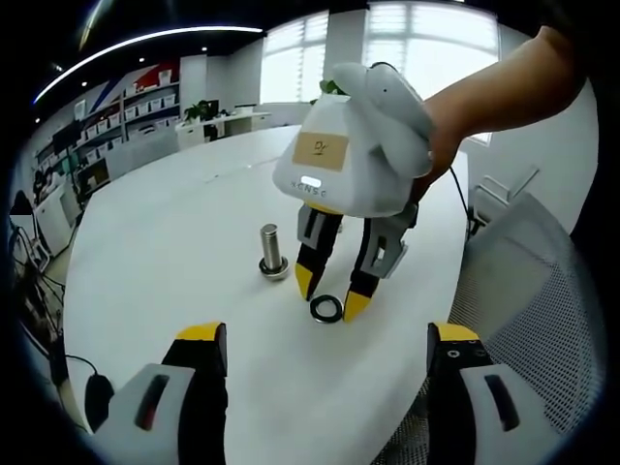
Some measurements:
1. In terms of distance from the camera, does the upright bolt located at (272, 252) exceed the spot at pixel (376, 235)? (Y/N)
Y
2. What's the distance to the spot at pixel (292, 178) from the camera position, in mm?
89 millimetres
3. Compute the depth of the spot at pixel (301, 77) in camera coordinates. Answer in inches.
103.7 inches
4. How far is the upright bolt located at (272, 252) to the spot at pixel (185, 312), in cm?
12.8 centimetres
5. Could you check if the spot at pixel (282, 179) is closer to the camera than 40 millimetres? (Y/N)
N
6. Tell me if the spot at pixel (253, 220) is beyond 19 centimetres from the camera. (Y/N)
Y
